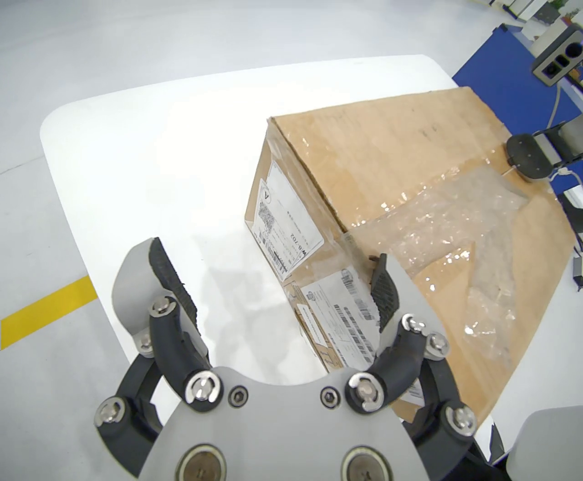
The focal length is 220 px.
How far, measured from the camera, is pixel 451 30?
2.73 m

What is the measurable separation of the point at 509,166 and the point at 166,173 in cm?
41.1

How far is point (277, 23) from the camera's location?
1600mm

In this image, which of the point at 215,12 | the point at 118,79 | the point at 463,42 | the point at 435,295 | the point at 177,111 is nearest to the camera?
the point at 435,295

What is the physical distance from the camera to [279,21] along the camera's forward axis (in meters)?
1.62

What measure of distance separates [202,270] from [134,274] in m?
0.18

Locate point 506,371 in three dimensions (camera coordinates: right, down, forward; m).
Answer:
(0.151, 0.085, 0.132)

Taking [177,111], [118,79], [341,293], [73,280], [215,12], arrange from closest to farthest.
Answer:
[341,293], [177,111], [73,280], [118,79], [215,12]

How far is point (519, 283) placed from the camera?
0.16 meters

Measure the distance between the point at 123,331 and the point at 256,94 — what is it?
407 mm

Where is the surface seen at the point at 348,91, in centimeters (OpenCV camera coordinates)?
(14.0, -32.7, 45.1)

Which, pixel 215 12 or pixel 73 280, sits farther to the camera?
pixel 215 12

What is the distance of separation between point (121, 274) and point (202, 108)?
0.34 metres

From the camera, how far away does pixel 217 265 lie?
264 millimetres

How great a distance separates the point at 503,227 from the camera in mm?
172

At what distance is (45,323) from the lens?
71.3 centimetres

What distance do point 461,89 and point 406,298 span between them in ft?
1.05

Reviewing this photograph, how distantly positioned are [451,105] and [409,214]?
0.611 feet

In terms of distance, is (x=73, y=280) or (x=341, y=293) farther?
(x=73, y=280)

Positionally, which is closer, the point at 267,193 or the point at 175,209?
the point at 267,193

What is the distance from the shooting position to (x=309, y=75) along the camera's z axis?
1.426 feet

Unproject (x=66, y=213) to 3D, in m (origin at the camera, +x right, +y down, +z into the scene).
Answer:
(-0.246, -0.037, 0.234)

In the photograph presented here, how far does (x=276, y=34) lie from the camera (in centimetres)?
154.1
